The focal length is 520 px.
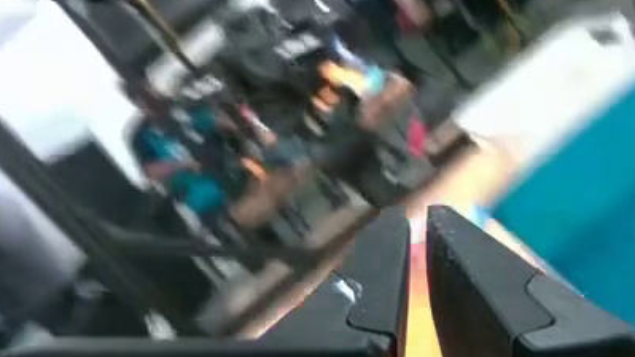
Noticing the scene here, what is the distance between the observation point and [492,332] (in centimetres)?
6.6

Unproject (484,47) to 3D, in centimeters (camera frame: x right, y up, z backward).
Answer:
(119.2, 93.7, -354.3)

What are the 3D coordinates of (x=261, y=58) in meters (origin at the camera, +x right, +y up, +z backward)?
(-0.065, 0.145, -0.628)

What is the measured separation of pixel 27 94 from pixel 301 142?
8.179ft

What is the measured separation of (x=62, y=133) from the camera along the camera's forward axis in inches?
109.30

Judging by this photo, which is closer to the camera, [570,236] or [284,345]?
[284,345]

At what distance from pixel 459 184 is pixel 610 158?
0.221 m

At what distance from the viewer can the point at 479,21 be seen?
11.530 ft

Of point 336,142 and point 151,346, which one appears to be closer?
point 151,346

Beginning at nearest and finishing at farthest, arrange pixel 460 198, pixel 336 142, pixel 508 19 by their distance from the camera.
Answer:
pixel 460 198 < pixel 336 142 < pixel 508 19

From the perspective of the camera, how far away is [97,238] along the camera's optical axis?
2.564 feet

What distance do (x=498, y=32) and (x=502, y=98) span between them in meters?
3.235

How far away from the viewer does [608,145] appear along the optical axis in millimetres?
406

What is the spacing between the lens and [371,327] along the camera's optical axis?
6.0 centimetres

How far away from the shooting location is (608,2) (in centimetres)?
307.4

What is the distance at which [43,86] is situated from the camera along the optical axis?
9.168ft

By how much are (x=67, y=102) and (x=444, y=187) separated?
263.7 cm

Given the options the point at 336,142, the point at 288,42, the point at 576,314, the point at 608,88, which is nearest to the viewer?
the point at 576,314

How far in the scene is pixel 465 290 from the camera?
7.6cm

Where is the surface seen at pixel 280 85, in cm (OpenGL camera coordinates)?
(-4.5, 12.0, -67.1)

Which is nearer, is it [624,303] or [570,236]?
[624,303]

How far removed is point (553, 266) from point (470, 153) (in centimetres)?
30.6

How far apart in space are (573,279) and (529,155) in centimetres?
19.7
